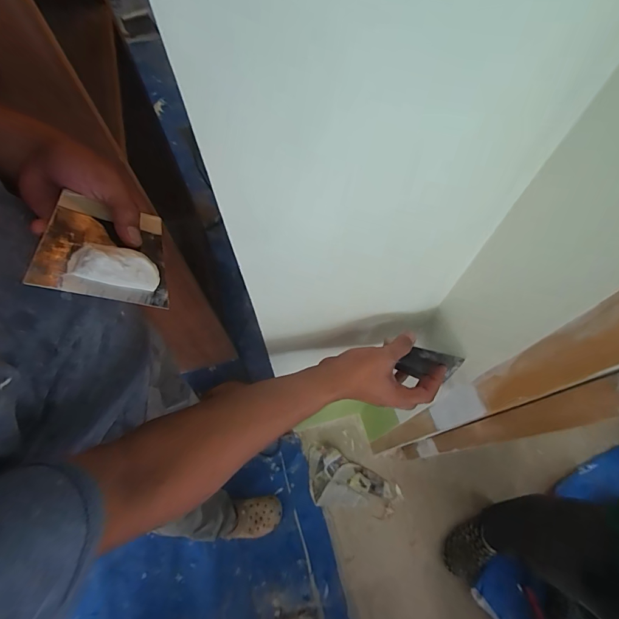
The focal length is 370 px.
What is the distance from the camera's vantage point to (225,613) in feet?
3.461

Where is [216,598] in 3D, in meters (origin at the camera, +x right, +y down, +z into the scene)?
(-0.279, 0.864, 1.076)

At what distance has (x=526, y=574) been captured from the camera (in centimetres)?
108.1

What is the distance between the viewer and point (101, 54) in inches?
26.58

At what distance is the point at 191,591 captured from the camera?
3.565 ft

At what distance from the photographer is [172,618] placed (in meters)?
1.056

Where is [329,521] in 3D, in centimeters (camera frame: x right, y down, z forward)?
(6.6, 68.0, 115.8)

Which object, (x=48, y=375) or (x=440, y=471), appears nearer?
(x=48, y=375)

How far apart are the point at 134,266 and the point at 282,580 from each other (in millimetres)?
1168

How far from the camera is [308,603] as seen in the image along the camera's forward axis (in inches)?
42.02

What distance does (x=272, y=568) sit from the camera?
3.621 ft

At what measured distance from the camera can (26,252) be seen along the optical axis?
31.4cm

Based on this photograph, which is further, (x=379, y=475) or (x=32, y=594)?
(x=379, y=475)

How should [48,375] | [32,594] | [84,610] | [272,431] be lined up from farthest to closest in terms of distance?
1. [84,610]
2. [272,431]
3. [48,375]
4. [32,594]

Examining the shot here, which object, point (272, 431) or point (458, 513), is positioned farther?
point (458, 513)

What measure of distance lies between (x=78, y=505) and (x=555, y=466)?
1.488m

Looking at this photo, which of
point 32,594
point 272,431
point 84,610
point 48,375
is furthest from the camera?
point 84,610

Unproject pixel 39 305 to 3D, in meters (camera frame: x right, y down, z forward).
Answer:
(-0.221, -0.003, 0.299)

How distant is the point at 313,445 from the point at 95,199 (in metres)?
1.120

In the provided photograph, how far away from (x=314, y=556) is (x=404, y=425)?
1.991 feet

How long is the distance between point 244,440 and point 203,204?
5.186 ft

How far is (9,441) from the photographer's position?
244 millimetres

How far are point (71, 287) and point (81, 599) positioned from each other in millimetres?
1308
